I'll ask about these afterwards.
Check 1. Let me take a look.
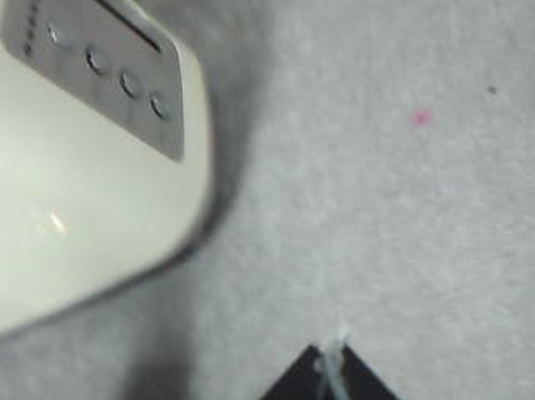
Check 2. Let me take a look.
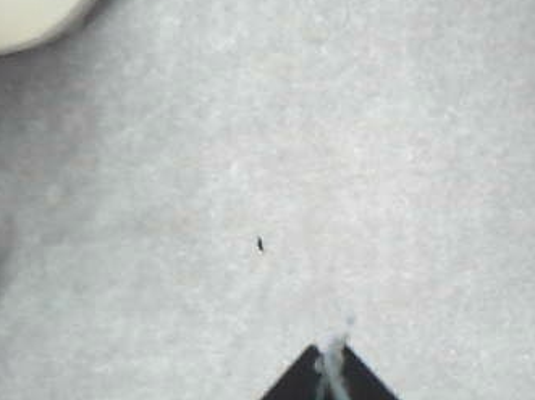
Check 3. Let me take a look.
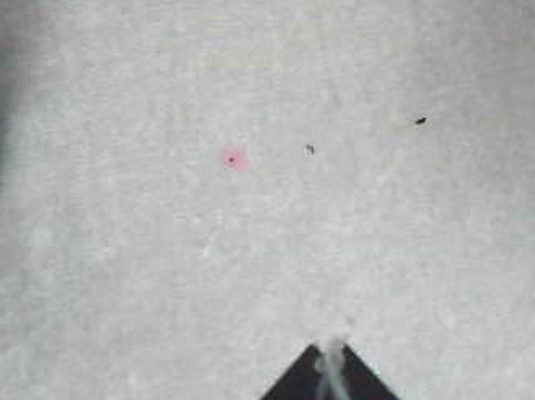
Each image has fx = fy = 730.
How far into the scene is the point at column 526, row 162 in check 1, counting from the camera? 31.0cm
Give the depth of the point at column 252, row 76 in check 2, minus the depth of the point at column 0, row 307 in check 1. -7.8cm
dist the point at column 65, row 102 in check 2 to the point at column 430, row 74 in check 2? 16.7cm
